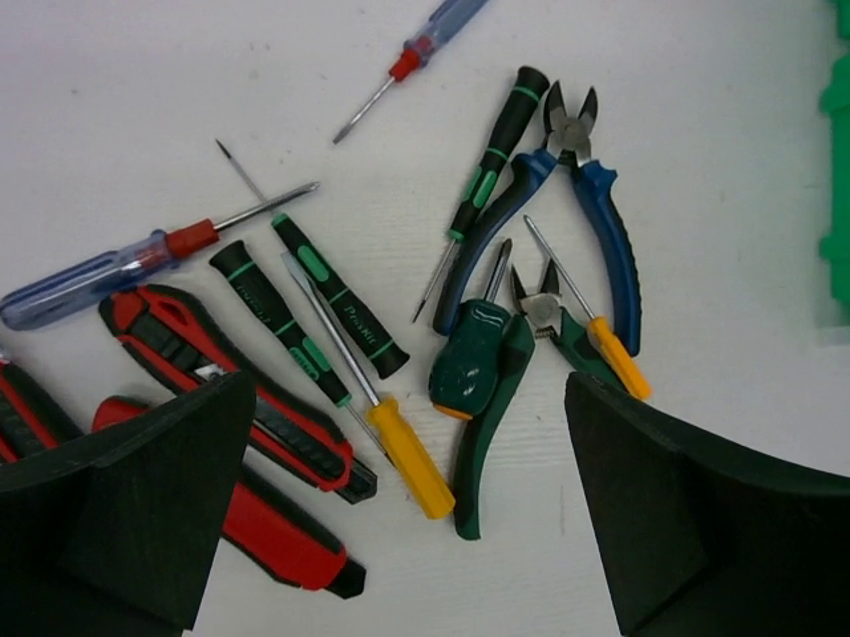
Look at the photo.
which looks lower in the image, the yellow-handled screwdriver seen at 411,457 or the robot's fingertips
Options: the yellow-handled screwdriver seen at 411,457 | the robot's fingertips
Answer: the yellow-handled screwdriver seen at 411,457
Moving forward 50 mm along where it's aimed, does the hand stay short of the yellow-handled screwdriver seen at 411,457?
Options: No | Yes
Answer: No
